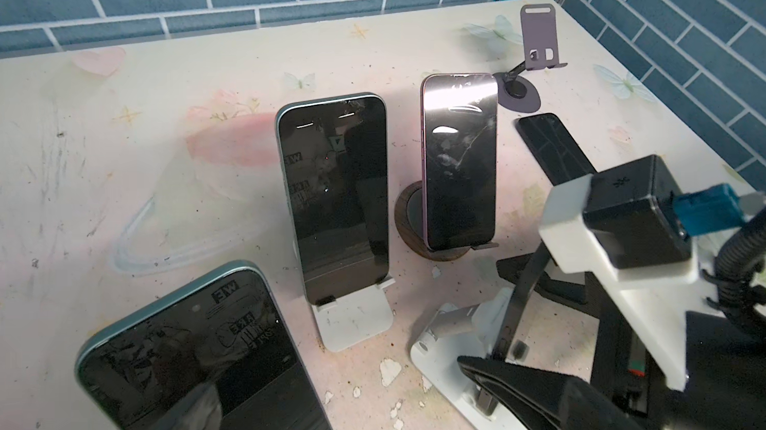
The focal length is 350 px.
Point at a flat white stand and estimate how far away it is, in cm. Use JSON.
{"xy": [354, 324], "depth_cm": 30.2}
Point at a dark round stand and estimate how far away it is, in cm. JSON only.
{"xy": [411, 221], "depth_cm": 35.8}
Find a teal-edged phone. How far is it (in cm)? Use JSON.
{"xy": [206, 367], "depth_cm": 15.0}
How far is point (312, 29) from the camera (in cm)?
50.5
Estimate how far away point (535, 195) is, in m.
0.429
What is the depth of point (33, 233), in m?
0.296
